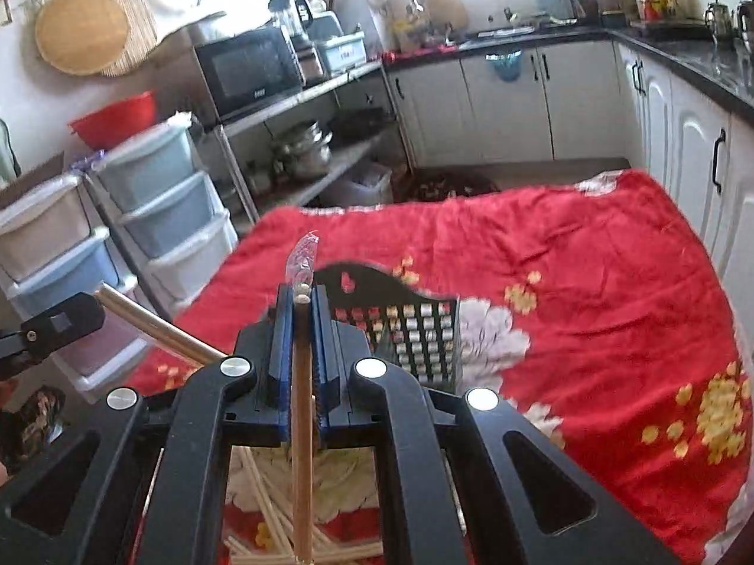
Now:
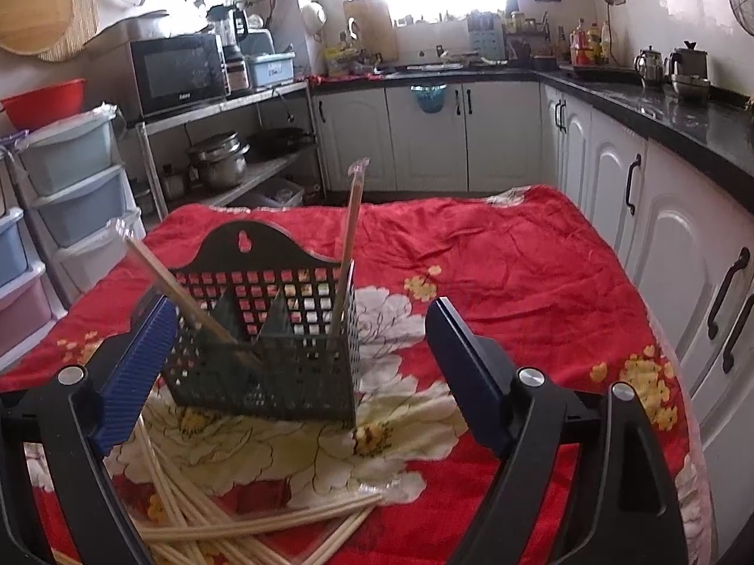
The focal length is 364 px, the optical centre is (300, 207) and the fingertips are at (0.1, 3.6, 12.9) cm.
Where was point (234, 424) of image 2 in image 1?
[341, 454]
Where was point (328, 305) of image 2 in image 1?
[431, 327]
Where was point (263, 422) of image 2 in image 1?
[370, 452]
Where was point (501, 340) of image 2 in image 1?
[598, 357]
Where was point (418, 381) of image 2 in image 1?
[518, 403]
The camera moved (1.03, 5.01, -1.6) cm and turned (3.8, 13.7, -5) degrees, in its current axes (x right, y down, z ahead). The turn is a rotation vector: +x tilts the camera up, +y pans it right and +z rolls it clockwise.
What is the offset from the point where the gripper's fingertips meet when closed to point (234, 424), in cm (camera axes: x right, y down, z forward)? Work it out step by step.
In image 1: (341, 454)
Lens distortion: too large to triangulate
Depth by eye: about 26.2 cm
Right of the camera: about -5.5 cm
Down from the camera: about 18.2 cm
From the fingertips = (right, down, depth) - fingertips = (-5.5, 18.2, 26.2) - (0.1, 3.6, 12.9) = (-5.6, 14.6, 13.3) cm
If I closed now, would that point be between the fingertips? no
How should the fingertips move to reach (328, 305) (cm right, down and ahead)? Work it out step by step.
In image 1: (431, 327)
Lens distortion: too large to triangulate
Depth by eye: about 30.6 cm
Right of the camera: about 2.4 cm
Down from the camera: about 8.5 cm
From the fingertips = (right, down, depth) - fingertips = (2.4, 8.5, 30.6) - (0.1, 3.6, 12.9) = (2.3, 4.9, 17.7) cm
If I closed now, would that point be between the fingertips? no
